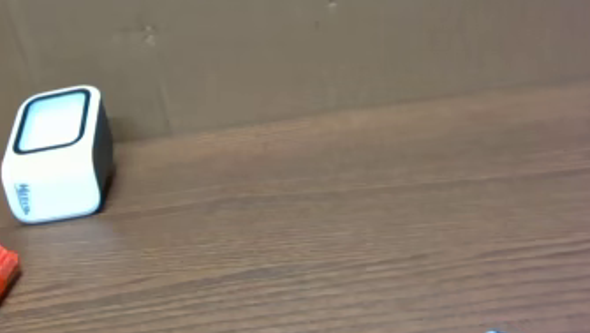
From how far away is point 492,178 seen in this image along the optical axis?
47.8cm

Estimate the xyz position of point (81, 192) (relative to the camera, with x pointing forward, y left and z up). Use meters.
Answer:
(0.497, 0.194, -0.024)

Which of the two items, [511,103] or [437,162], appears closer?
[437,162]

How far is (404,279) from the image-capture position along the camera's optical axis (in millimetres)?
384

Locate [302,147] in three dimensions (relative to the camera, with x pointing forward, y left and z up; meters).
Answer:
(0.572, -0.005, 0.019)

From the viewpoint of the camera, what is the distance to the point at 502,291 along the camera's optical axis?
0.366m

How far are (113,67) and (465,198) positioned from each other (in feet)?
1.277

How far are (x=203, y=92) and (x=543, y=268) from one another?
382 millimetres

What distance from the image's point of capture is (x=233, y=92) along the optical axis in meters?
0.629

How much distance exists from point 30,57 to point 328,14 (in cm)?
33.6

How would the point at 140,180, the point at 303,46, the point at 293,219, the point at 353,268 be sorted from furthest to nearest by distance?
the point at 303,46, the point at 140,180, the point at 293,219, the point at 353,268

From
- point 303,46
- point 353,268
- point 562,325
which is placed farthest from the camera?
point 303,46

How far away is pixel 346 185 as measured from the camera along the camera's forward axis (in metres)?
0.496

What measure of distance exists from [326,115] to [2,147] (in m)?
0.401

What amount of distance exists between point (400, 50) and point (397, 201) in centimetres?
20.4

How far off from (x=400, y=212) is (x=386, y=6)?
23.6cm

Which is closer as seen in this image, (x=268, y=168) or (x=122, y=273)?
(x=122, y=273)

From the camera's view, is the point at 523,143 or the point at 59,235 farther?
the point at 523,143

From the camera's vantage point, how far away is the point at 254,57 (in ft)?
2.005

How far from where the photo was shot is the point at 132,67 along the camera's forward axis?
61.7cm

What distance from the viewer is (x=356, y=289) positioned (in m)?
0.381

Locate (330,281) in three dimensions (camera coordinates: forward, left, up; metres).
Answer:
(0.392, -0.022, -0.076)

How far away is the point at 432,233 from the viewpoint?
42.5 cm
